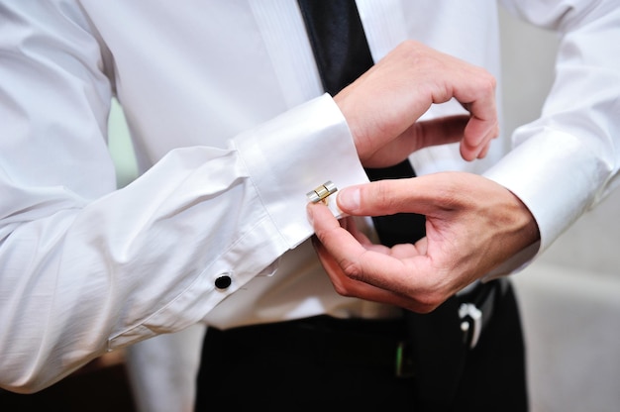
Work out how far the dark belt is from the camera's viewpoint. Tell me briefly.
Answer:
Its depth is about 0.715 m.
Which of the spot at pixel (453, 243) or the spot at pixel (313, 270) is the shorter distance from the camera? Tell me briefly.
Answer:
The spot at pixel (453, 243) is nearer the lens.
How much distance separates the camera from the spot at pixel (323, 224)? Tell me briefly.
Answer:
The spot at pixel (323, 224) sits about 0.584 m away.
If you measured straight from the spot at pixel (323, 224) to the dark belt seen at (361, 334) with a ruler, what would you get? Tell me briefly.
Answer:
They're about 0.168 m apart.
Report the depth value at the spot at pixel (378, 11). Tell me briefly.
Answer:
It's 0.665 m away.
